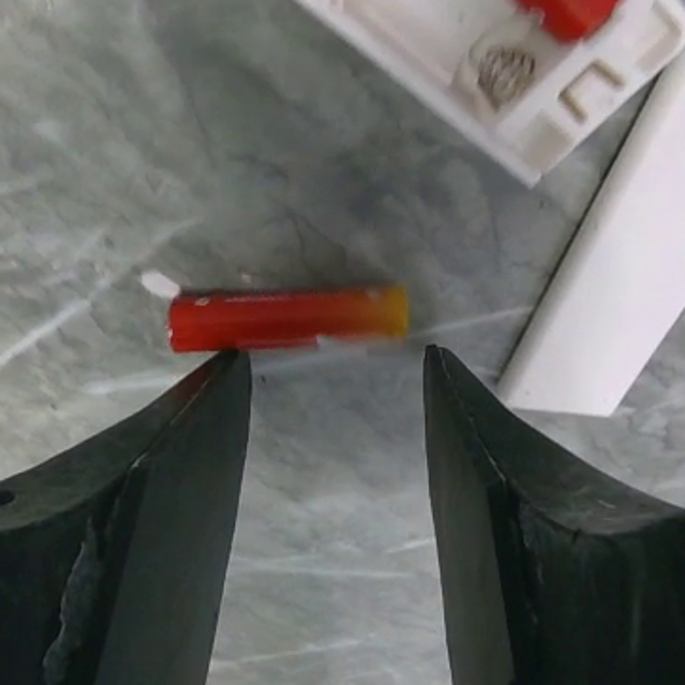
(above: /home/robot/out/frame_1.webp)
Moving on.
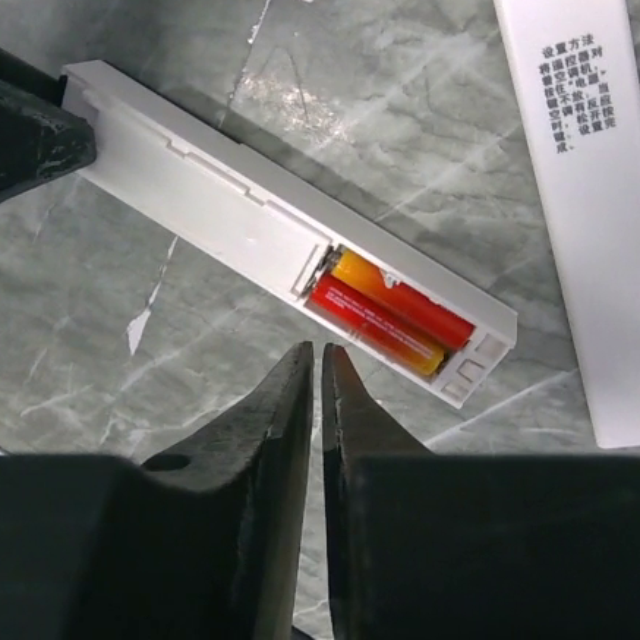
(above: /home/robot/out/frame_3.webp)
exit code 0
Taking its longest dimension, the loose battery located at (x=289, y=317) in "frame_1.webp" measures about 4 cm.
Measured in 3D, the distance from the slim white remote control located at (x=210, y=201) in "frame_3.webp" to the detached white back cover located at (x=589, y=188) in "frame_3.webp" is 10 cm.
